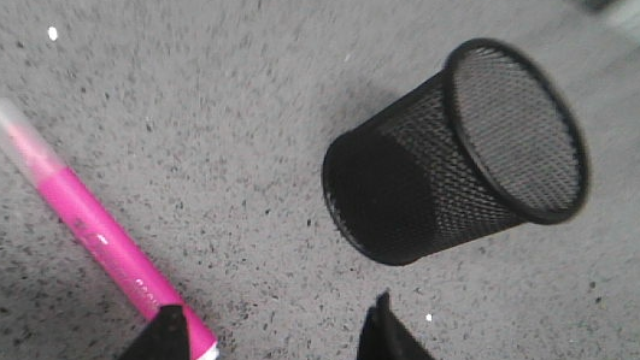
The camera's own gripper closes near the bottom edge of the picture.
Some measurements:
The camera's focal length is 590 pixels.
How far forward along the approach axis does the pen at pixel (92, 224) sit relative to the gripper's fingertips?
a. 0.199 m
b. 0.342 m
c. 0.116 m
c
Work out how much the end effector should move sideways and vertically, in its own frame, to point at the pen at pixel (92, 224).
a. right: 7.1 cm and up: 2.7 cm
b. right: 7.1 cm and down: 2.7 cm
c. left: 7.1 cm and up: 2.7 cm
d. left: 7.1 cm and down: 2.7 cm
d
